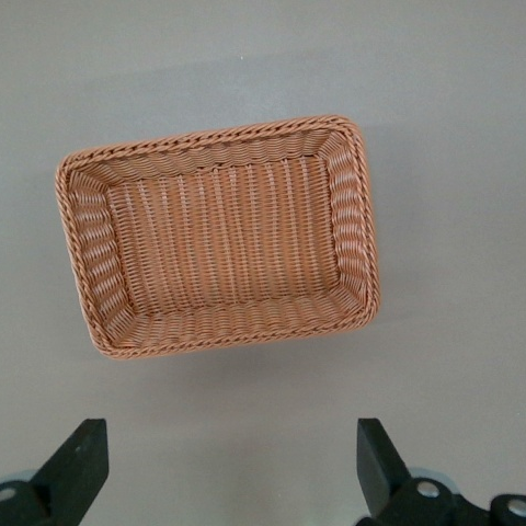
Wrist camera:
**Question:** With the gripper opened to 20 cm, will the brown basket at (220, 238) fit between the fingers? (yes/no)
**Answer:** no

**Question:** Before I go further, how long is the brown basket at (220, 238) (centimetres)?
**Answer:** roughly 34 cm

**Question:** Depth of the brown basket at (220, 238) from the viewer (centimetres)?
**Answer:** roughly 53 cm

